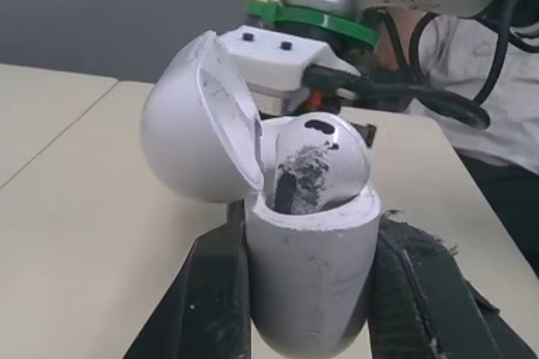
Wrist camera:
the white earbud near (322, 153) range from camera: 8 centimetres
